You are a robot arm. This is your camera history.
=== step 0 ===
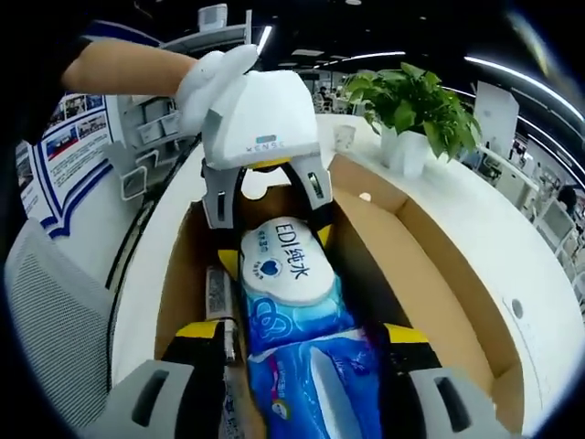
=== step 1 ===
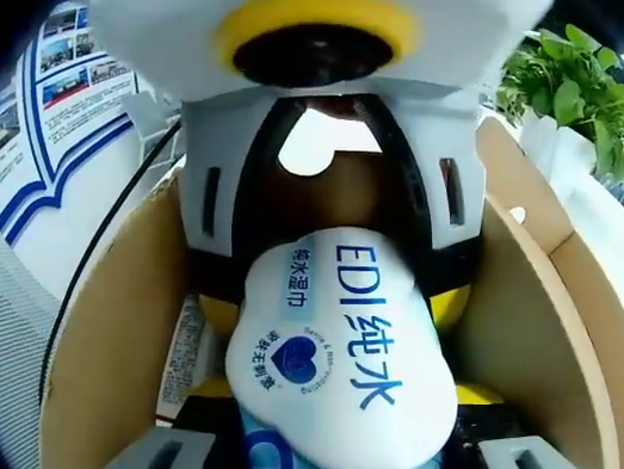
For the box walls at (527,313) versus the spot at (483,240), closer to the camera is the box walls at (527,313).
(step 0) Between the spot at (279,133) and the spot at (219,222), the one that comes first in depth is the spot at (279,133).
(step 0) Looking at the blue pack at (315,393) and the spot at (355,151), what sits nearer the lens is the blue pack at (315,393).
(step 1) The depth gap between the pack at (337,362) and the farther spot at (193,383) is 2.5 cm.
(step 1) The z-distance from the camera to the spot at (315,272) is 9.4 cm.
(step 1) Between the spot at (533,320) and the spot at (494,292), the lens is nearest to the spot at (533,320).
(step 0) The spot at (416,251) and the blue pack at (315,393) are 19.7 cm apart.
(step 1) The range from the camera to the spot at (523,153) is 10.7 cm.
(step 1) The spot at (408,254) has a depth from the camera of 10.3 cm.
